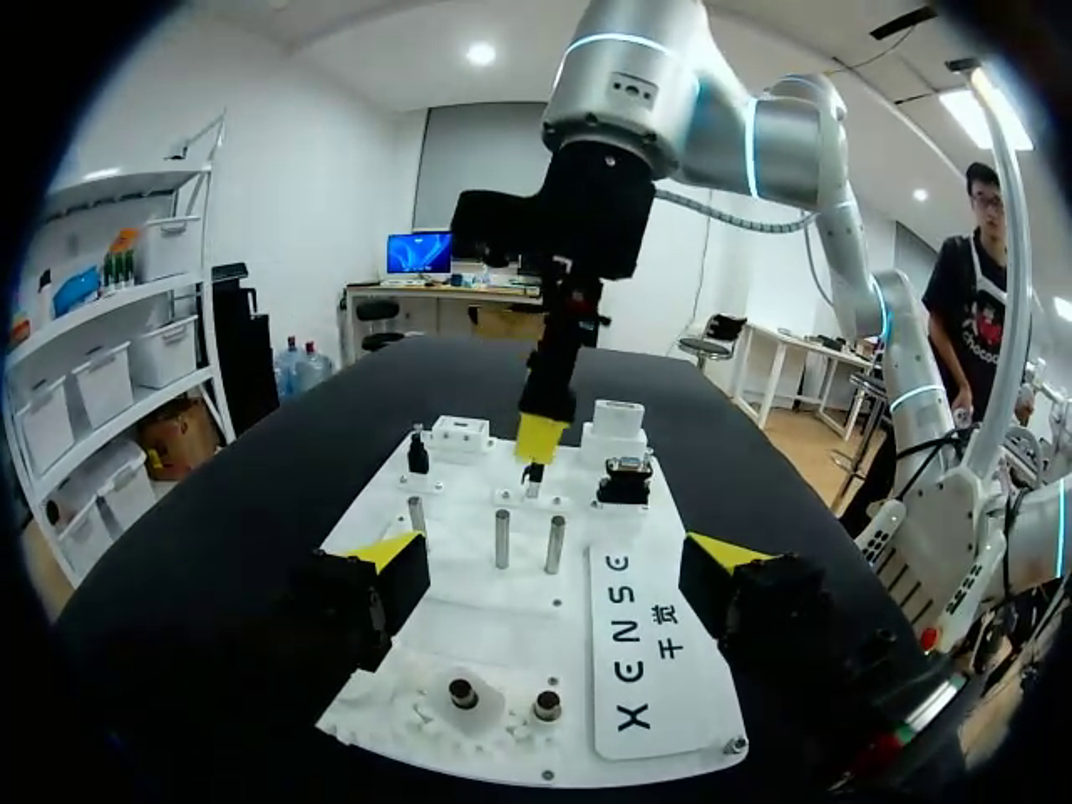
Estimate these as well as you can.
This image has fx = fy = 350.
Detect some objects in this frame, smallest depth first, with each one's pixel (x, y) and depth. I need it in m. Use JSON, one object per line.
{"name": "white assembly board", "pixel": [553, 639], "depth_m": 0.152}
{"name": "metal cylindrical peg", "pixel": [558, 523], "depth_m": 0.179}
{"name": "metal cylindrical peg", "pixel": [417, 521], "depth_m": 0.184}
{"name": "white plastic block", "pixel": [617, 419], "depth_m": 0.313}
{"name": "black office chair", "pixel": [722, 332], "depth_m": 1.980}
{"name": "white desk", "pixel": [784, 342], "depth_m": 2.050}
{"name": "black office chair", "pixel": [379, 315], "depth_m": 2.115}
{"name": "white desk", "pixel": [496, 295], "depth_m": 2.349}
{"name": "computer monitor", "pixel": [424, 252], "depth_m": 2.675}

